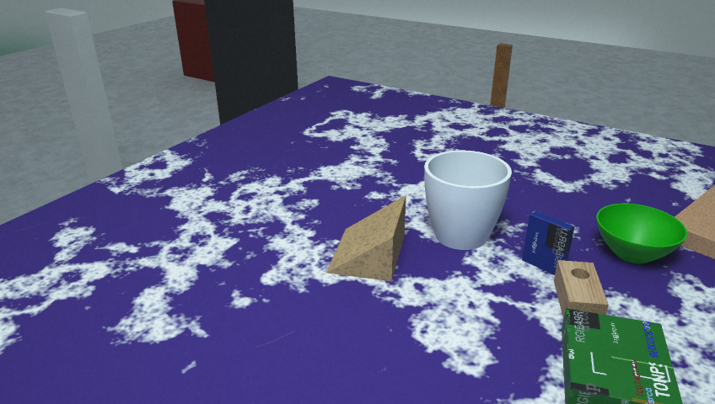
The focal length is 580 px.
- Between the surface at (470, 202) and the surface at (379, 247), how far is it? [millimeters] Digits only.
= 110
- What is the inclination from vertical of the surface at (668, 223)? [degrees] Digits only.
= 23
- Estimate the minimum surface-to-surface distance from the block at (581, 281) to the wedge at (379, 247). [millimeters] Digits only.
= 167
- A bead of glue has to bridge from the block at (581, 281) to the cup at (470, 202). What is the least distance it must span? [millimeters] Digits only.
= 81
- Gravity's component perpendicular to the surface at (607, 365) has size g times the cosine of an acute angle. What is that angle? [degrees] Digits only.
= 0
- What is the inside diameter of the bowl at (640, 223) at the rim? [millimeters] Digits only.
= 88
